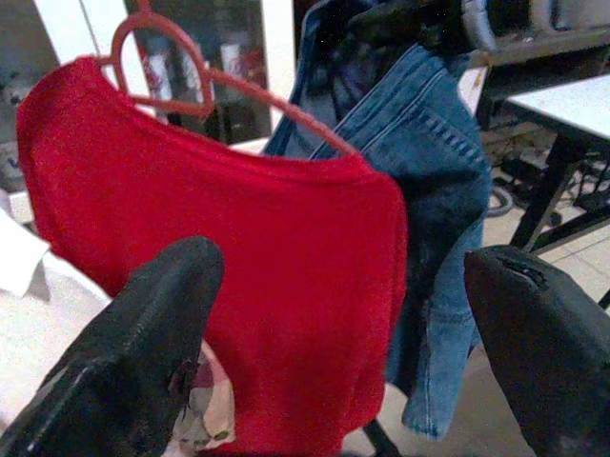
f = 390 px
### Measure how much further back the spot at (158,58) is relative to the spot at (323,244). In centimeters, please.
48.9 centimeters

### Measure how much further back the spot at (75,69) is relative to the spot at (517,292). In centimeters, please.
20.1 centimeters

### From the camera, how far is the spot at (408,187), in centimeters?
29.5 centimeters

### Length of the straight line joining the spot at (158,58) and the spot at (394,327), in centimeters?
72.9 centimeters

